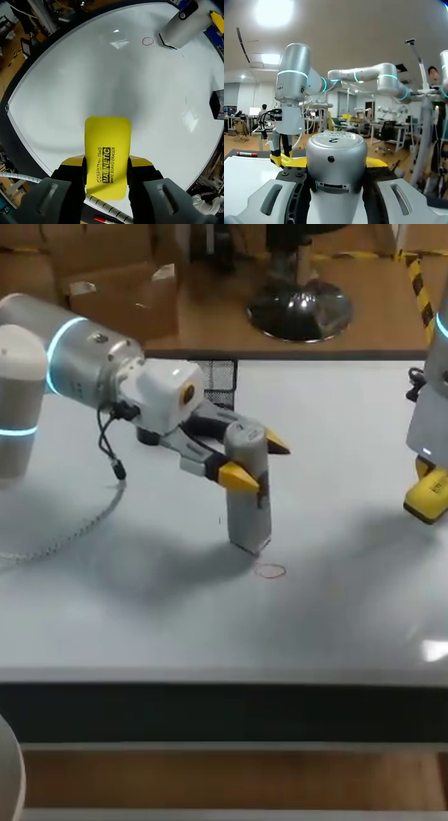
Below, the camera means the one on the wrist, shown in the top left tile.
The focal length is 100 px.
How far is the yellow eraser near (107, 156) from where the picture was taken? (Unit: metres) Approx. 0.087 metres
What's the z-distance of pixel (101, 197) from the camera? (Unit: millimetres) Approx. 78 millimetres
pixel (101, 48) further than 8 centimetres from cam Yes
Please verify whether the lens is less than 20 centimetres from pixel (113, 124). Yes
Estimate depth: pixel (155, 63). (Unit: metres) Approx. 0.178 metres
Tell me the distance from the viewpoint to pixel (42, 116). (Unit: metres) Approx. 0.162 metres
